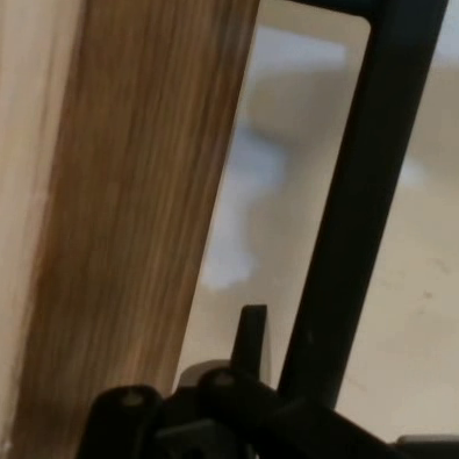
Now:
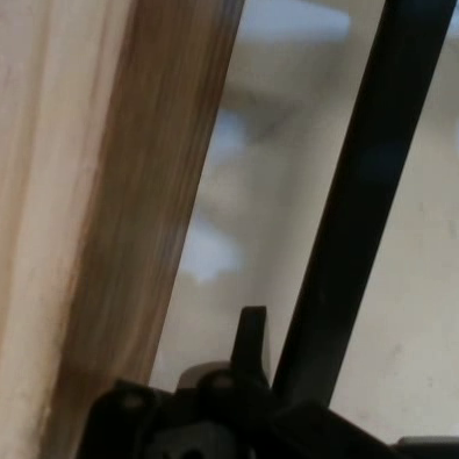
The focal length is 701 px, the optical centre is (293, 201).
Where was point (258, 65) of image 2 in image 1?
out of view
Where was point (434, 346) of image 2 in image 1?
out of view
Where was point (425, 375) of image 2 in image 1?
out of view
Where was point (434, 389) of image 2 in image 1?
out of view
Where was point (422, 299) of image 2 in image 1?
out of view
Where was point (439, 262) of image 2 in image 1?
out of view
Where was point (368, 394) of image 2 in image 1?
out of view
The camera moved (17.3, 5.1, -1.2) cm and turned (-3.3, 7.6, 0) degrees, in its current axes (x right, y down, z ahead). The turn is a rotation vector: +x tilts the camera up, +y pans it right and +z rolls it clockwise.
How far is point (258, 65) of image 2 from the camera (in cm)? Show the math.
In image 1: out of view, so can't triangulate
Depth ≈ 23.3 cm
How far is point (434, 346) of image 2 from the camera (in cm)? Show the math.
In image 1: out of view, so can't triangulate
Depth ≈ 24.7 cm
